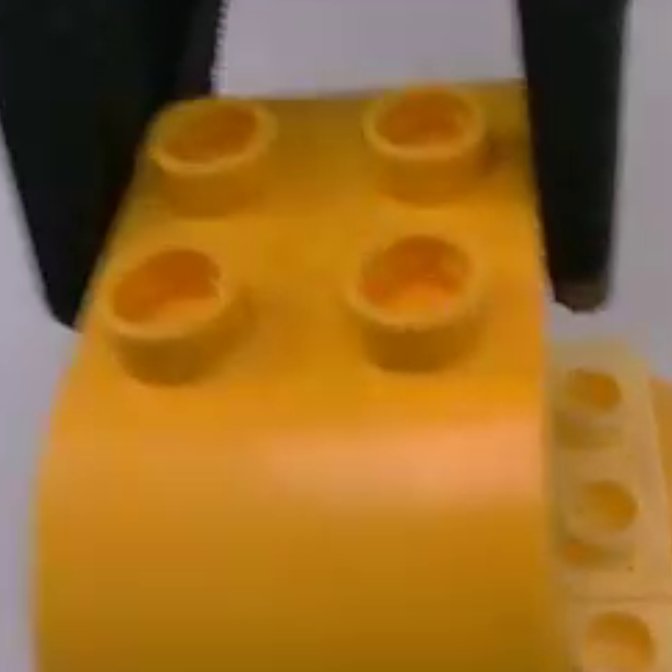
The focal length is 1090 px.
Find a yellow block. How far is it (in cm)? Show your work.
Position in the image: (292, 495)
Endpoints: (45, 456), (542, 437)
Span in the image = √((542 − 45)² + (456 − 437)²) = 497 px
True span ≈ 3.1 cm
Depth = focal length × true span ÷ span in the image = 1090 × 3.1 ÷ 497 = 6.8 cm
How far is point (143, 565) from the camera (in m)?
0.07
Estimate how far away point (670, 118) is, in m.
0.24
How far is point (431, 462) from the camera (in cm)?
6.6
